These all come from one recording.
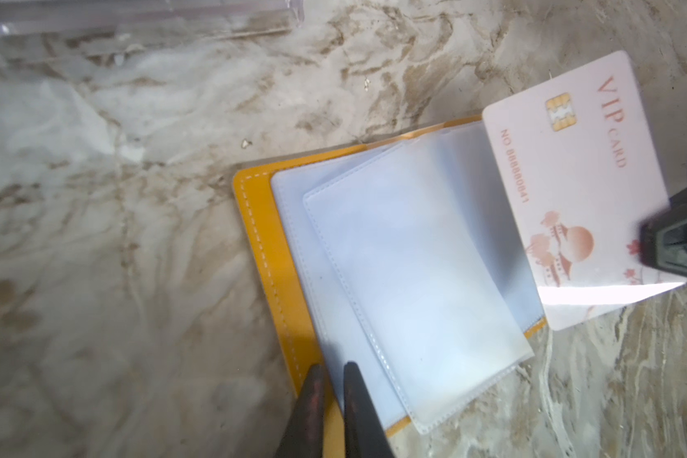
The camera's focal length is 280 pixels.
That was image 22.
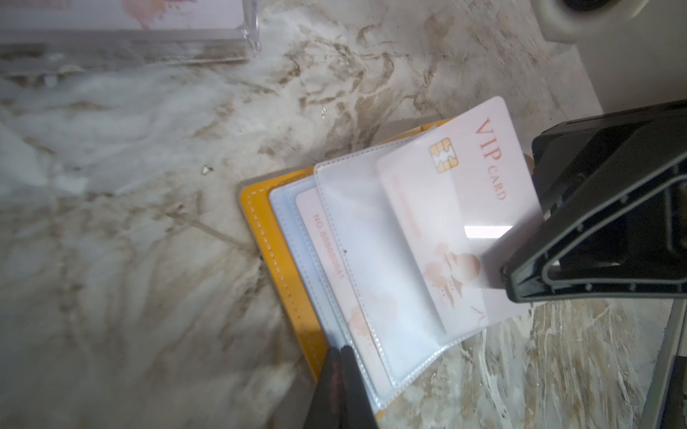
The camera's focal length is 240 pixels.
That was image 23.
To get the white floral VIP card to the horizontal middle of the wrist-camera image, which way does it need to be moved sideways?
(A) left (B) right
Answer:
A
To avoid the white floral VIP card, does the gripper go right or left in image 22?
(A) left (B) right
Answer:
A
